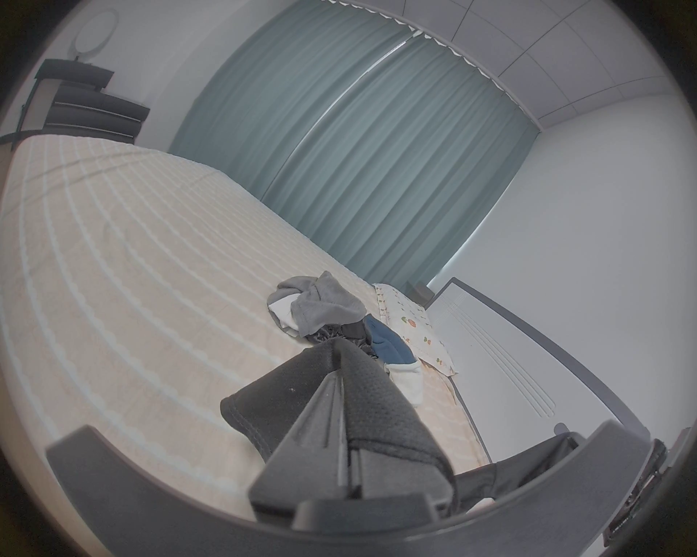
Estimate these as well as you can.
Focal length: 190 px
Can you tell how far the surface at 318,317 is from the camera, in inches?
16.5 inches
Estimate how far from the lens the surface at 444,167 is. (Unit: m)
1.395 meters
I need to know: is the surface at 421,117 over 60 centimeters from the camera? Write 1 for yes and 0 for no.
1
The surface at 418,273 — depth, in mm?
1694 millimeters
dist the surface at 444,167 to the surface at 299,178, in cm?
127.9 centimeters
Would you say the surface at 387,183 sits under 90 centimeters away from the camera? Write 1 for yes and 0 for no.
0
